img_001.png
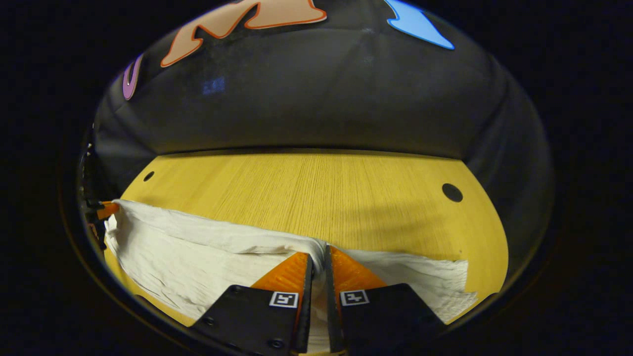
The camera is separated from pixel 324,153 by 35.8 cm.
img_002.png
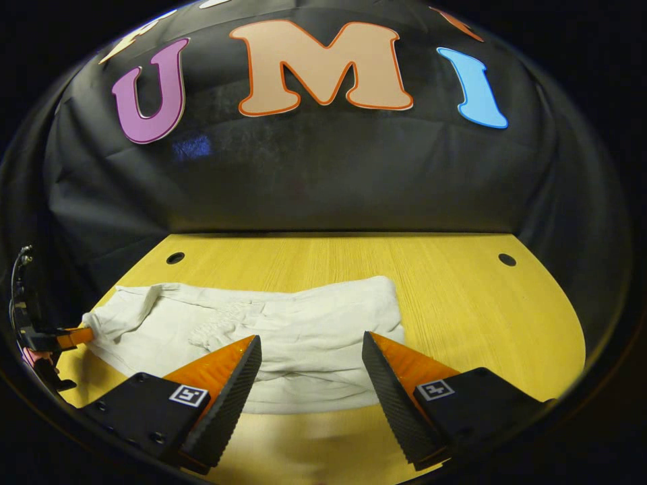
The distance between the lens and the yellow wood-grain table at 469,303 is 31.3 cm.
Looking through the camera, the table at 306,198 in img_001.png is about 25.2 cm away.
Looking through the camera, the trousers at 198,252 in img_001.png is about 14.7 cm away.
